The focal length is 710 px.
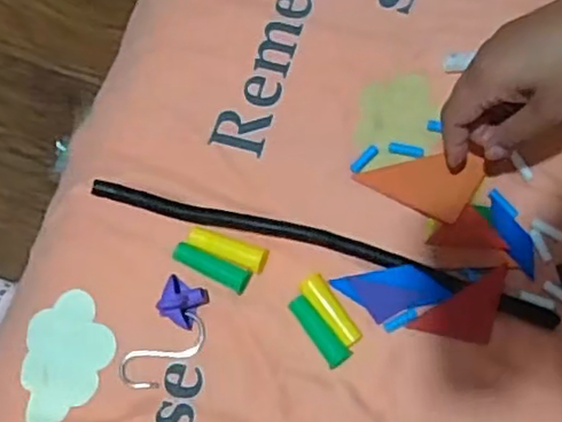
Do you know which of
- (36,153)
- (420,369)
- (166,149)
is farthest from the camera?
(36,153)

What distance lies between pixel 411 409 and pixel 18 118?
0.789 m

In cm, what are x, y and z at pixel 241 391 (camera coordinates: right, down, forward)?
(-2.8, 12.8, 50.2)

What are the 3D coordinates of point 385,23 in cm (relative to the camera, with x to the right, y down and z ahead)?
(8.5, -15.0, 57.7)

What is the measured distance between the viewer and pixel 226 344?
51.6cm

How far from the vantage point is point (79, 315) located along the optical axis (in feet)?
1.734

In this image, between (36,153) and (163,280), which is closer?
(163,280)

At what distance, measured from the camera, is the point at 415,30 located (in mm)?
575

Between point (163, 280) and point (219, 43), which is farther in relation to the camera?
point (219, 43)

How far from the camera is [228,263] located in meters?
0.526

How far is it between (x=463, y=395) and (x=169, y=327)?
21.7 cm

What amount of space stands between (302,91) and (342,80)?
33 mm

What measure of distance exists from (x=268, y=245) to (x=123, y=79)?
7.34 inches

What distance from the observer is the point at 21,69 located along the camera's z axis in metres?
1.088

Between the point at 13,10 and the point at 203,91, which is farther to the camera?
the point at 13,10

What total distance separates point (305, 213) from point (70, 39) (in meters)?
0.702

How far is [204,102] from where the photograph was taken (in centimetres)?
56.6

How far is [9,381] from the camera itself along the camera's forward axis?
1.735 feet

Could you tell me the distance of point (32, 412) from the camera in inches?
20.07

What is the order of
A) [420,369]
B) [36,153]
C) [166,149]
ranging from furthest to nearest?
[36,153] > [166,149] > [420,369]

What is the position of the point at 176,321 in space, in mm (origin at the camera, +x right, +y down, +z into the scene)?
(-75, 80, 517)

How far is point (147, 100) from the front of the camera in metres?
0.573

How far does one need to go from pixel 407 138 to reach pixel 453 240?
9.0cm
